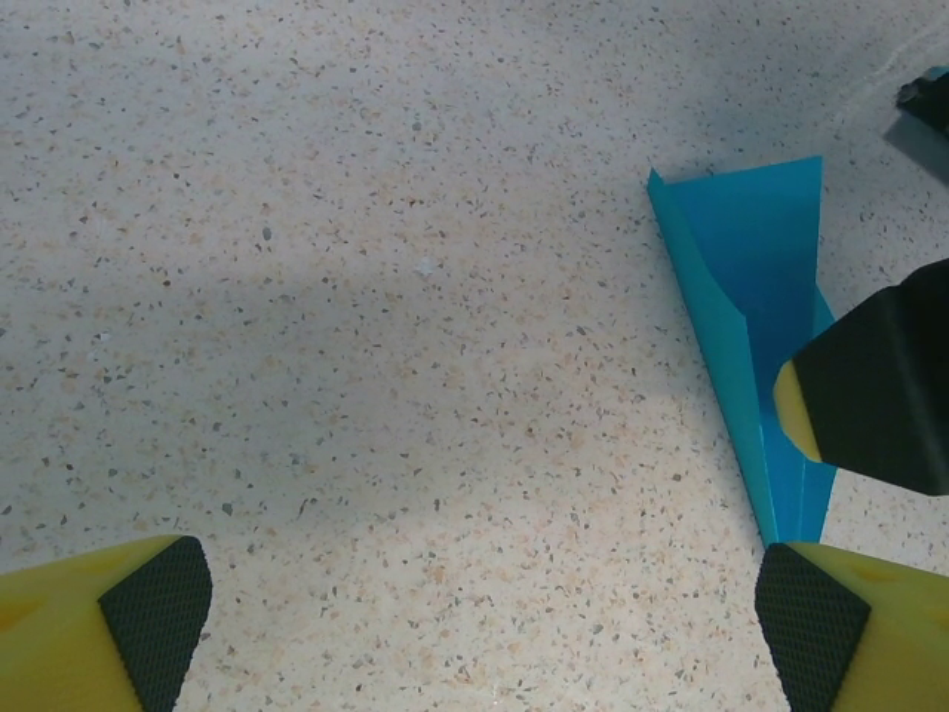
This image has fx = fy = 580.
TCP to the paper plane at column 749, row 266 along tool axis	207 mm
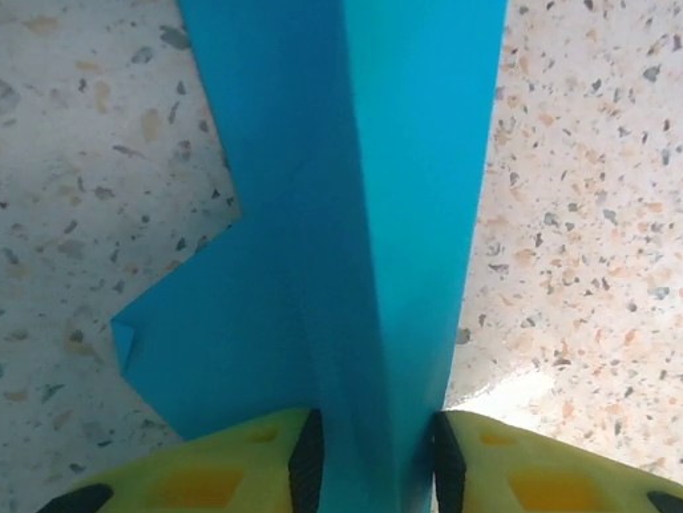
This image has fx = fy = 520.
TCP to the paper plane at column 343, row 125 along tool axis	23 mm
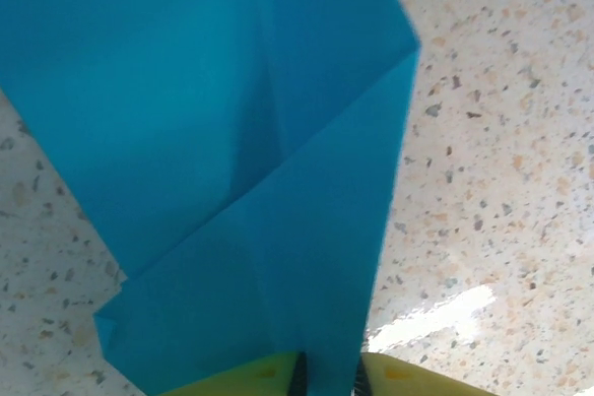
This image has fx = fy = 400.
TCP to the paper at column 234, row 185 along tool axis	24 mm
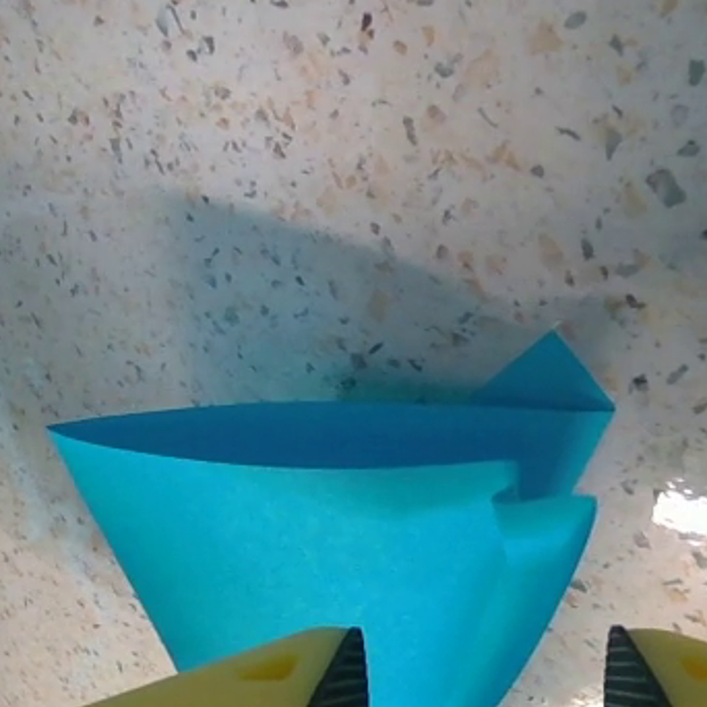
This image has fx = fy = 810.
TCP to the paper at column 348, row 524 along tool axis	22 mm
